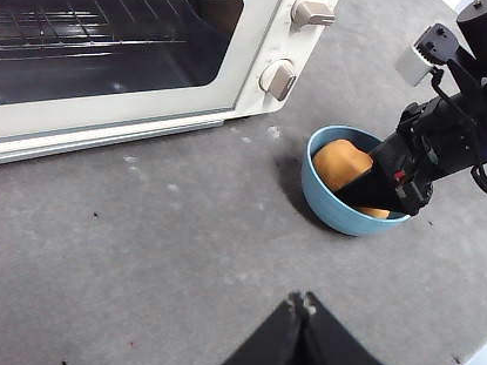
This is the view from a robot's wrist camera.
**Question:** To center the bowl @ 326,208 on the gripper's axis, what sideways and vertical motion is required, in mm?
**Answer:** Move 22 mm right and 102 mm down.

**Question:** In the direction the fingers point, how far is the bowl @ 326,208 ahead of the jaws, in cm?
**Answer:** Something like 34.2 cm.

